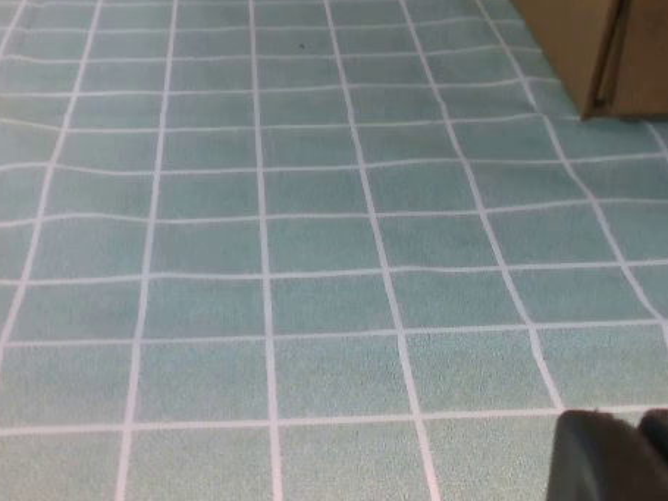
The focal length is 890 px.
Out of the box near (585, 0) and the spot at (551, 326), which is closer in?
spot at (551, 326)

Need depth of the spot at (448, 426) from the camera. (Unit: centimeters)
30.2

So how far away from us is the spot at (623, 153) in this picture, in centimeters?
44.3

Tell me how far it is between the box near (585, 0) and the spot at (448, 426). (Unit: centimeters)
26.2

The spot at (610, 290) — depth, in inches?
14.2

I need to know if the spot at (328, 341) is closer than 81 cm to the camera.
Yep.

